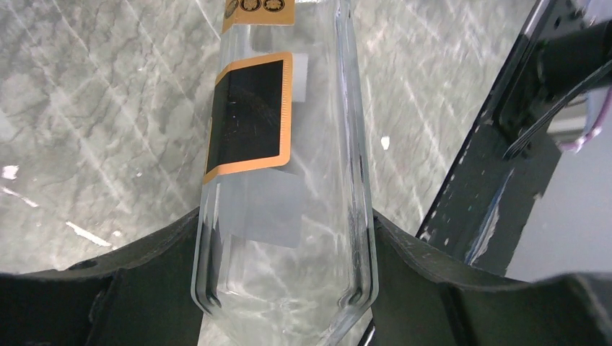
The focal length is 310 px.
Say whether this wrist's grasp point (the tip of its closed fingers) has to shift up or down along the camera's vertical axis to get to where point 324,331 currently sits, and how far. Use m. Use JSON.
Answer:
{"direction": "down", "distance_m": 0.037}

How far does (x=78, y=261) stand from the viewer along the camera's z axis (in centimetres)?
17.4

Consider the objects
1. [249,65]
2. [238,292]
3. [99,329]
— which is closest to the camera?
[99,329]

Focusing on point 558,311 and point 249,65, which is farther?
point 249,65

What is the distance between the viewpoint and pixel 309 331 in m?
0.107

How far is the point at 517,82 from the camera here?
0.317 metres

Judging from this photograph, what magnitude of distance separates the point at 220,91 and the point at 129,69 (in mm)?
97

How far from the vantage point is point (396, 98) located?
0.265m

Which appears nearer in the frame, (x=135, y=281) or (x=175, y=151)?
(x=135, y=281)

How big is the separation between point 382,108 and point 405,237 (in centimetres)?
17.8

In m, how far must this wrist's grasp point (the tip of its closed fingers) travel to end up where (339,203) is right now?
0.041

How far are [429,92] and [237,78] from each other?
211mm

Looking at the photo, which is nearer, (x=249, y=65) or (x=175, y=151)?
(x=249, y=65)

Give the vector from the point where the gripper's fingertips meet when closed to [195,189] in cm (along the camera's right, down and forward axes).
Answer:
(-6.4, -0.8, 5.0)

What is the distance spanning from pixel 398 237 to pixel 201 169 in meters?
0.142

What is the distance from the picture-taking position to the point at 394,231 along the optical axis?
10.8 centimetres

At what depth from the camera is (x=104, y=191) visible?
179 millimetres

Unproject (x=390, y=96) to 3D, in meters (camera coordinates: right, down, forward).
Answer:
(0.072, -0.066, 0.263)

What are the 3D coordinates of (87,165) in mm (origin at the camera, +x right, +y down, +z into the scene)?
(-124, -5, 176)

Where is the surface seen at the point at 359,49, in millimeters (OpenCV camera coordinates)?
(43, -101, 251)

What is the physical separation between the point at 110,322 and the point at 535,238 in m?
0.400

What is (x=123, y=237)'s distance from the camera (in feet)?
0.600

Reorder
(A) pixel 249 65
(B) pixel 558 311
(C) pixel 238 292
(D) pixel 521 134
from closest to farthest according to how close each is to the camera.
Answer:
1. (B) pixel 558 311
2. (C) pixel 238 292
3. (A) pixel 249 65
4. (D) pixel 521 134

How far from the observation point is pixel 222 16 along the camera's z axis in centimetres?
20.8

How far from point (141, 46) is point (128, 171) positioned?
0.252 feet

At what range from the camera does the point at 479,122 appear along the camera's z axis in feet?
1.007

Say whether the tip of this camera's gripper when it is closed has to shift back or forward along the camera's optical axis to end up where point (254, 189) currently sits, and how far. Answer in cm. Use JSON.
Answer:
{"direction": "back", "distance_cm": 3.9}
